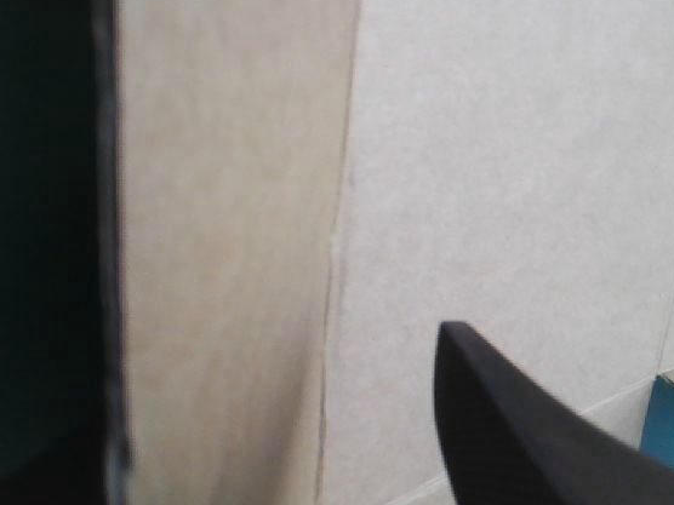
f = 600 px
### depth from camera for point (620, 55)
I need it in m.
Around 0.191 m.

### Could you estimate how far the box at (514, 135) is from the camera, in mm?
Looks like 175 mm.

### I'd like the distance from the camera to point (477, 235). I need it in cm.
Point (477, 235) sits about 17.9 cm away.

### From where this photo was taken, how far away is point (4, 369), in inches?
Point (4, 369) sits about 4.4 in away.

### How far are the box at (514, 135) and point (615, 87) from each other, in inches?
That's roughly 1.8 in.

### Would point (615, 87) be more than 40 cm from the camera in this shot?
nope

